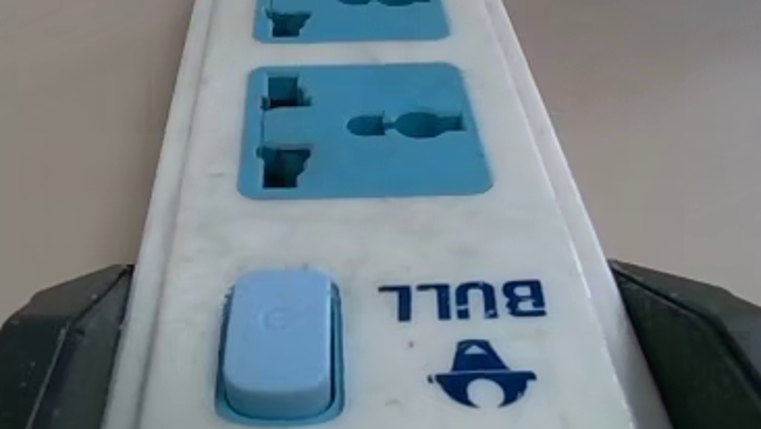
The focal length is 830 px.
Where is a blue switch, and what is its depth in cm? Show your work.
Position in the image: (281, 313)
Opposite edges: (223, 346), (339, 346)
Size in pixels = 339 - 223 = 116 px
Actual size ≈ 1.2 cm
Depth = focal length * actual size / size in pixels = 830 * 1.2 / 116 = 8.6 cm
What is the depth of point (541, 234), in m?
0.10
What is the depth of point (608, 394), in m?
0.08
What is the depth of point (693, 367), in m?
0.08
